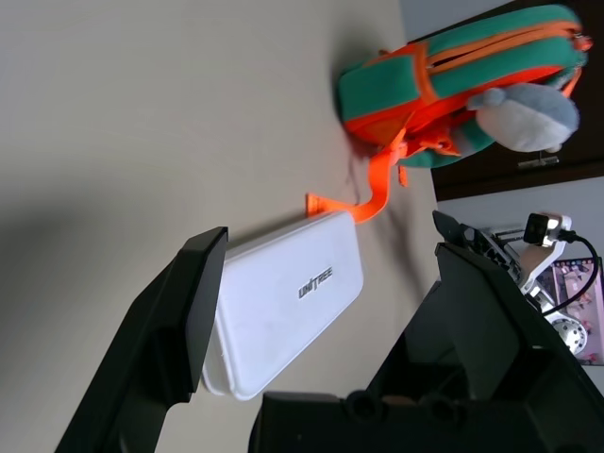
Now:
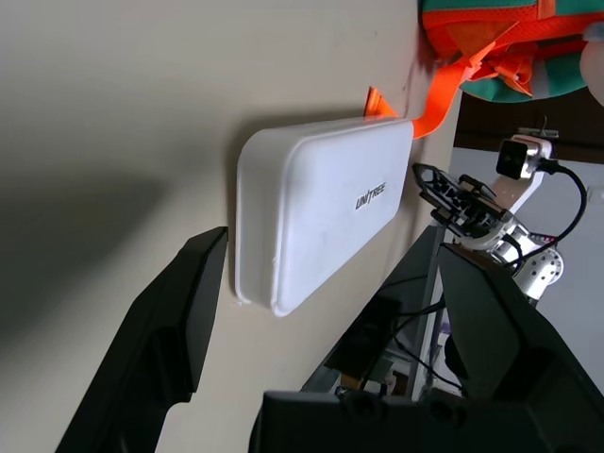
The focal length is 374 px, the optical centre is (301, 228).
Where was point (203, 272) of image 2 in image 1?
on the gripper
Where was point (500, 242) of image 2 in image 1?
hidden
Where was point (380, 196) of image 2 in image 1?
[330, 279]
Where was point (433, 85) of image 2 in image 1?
[370, 172]
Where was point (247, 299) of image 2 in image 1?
[216, 391]
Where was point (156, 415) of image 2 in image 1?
on the gripper
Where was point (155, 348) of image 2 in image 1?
on the gripper
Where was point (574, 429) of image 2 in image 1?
on the gripper
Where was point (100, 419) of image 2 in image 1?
on the gripper
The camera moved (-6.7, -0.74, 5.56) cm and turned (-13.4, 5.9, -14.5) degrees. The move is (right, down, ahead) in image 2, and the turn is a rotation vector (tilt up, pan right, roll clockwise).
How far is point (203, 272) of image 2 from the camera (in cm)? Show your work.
Match in image 1: it moves with the camera, so can't triangulate
Estimated depth ≈ 9.5 cm
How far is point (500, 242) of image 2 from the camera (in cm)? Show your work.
Match in image 1: hidden, so can't triangulate
Estimated depth ≈ 45.8 cm
